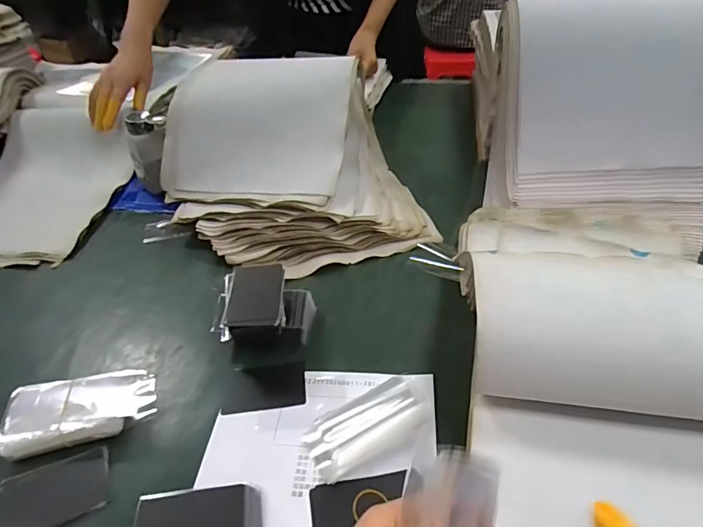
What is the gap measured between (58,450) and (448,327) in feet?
1.303

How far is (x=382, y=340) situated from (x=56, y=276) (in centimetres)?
44.9

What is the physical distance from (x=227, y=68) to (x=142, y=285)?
13.74 inches

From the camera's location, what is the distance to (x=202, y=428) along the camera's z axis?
444 mm

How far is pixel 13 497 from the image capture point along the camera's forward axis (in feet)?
1.305

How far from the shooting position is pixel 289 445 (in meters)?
0.424

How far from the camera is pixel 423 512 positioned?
0.862 ft

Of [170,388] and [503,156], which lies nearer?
[170,388]

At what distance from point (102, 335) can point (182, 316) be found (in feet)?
0.283

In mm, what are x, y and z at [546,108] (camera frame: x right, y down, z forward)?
(269, -214, 640)

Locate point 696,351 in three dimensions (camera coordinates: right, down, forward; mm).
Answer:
(262, 67, 352)

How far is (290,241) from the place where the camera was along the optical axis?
619 mm

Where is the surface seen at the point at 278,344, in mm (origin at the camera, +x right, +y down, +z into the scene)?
(-81, 89, 509)

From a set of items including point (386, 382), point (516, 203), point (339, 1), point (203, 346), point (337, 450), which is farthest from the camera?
point (339, 1)

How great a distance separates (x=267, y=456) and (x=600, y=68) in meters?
0.612

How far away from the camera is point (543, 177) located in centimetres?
63.4

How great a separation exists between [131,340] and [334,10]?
0.863 meters

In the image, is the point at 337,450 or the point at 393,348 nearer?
the point at 337,450

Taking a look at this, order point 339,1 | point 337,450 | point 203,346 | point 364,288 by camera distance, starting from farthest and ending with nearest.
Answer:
point 339,1 → point 364,288 → point 203,346 → point 337,450

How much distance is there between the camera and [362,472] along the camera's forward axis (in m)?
0.402

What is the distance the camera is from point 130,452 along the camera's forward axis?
0.432m

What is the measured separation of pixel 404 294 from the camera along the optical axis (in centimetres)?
56.6

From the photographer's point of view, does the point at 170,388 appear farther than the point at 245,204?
No
